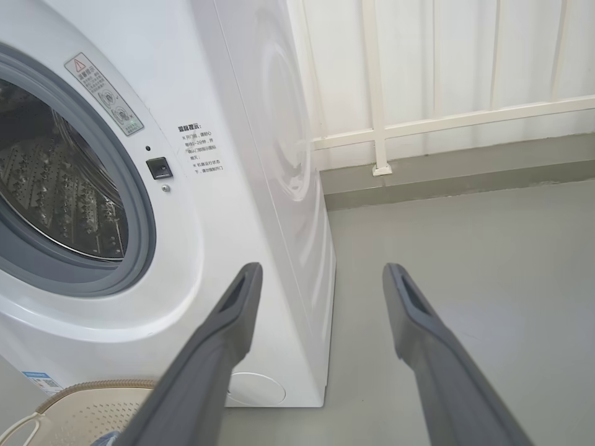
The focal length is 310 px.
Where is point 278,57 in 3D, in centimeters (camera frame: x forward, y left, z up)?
(45.0, 2.7, 24.5)

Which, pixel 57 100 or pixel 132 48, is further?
pixel 57 100

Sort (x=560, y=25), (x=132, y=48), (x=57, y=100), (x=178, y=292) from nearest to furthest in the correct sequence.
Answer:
(x=132, y=48) < (x=57, y=100) < (x=178, y=292) < (x=560, y=25)

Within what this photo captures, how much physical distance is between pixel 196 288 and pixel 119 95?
0.745 ft

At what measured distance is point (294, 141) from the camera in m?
0.504

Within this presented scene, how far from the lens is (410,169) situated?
1.112m

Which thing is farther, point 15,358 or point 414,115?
point 414,115

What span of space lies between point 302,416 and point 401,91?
982 mm

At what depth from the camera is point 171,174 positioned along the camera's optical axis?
12.83 inches

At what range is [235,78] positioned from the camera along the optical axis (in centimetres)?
29.3

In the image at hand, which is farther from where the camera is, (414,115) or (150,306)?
(414,115)

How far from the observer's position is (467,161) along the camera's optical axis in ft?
3.472

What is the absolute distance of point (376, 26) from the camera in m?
0.919

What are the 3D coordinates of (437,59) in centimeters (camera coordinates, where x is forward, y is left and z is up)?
(91.9, -43.8, 51.4)

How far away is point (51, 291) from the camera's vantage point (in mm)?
462

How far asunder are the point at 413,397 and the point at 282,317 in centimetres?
29.6

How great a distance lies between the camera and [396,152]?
1.168 m

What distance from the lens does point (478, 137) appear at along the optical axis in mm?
1097

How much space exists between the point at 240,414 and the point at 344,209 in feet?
2.442

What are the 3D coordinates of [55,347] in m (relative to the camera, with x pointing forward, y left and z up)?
(0.510, 0.401, -0.207)

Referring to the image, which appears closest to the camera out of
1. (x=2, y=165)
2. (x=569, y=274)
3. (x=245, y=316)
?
(x=245, y=316)

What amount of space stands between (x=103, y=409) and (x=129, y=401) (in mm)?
61

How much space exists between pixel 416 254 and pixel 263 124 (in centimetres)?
61.5
